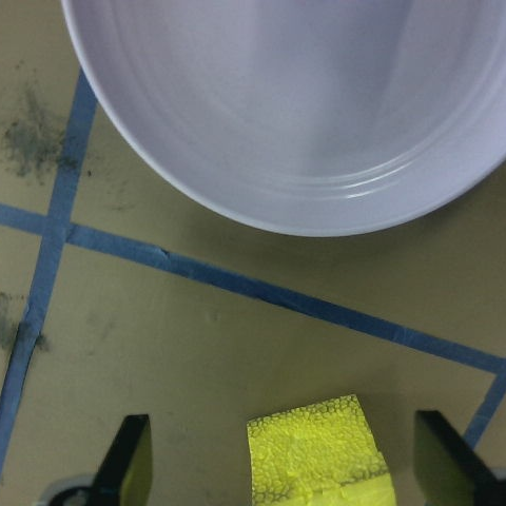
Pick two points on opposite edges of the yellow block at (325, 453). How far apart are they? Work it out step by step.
Real size ≈ 5.9 cm
Edges: (251, 458), (378, 450)
Size in pixels = √((378 − 251)² + (458 − 450)²) = 127 px
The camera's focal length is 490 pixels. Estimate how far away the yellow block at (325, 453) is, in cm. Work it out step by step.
Distance from the camera = focal length × real size ÷ size in pixels = 490 × 5.9 ÷ 127 = 22.8 cm
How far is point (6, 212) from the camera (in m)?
0.222
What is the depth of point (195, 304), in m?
0.238
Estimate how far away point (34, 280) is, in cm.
23.1
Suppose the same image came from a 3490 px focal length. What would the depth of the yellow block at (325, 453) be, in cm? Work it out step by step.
Distance from the camera = focal length × real size ÷ size in pixels = 3490 × 5.9 ÷ 127 = 162.1 cm
